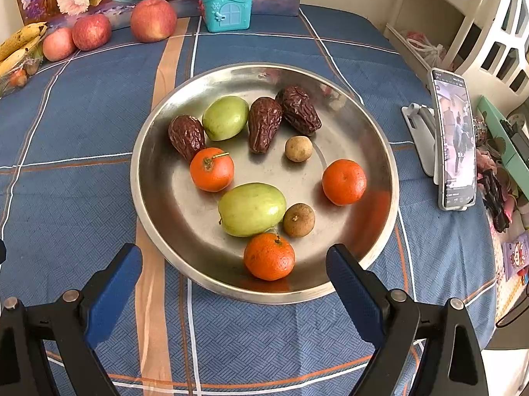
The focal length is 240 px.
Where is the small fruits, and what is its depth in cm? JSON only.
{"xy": [252, 209], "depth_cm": 15.9}
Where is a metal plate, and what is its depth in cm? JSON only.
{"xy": [381, 143], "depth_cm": 19.0}
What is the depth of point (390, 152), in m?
0.18
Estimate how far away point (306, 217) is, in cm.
16.9
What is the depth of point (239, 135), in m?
0.23
